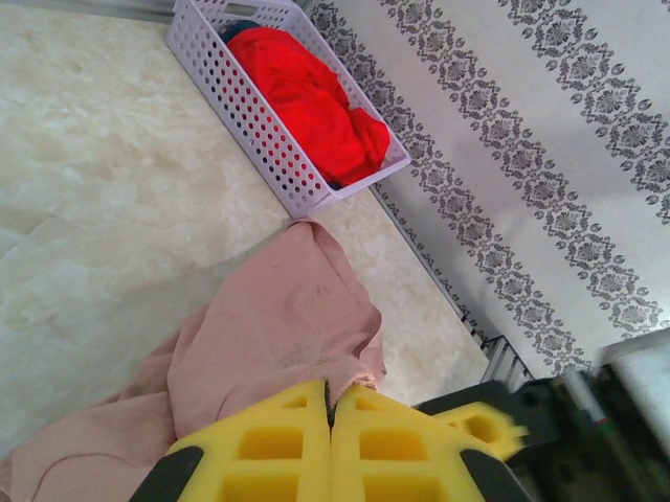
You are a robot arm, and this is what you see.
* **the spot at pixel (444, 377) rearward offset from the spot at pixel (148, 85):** 0.095 metres
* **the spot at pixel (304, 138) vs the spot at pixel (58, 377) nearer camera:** the spot at pixel (58, 377)
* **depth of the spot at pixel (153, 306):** 0.375 metres
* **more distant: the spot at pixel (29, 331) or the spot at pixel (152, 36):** the spot at pixel (152, 36)
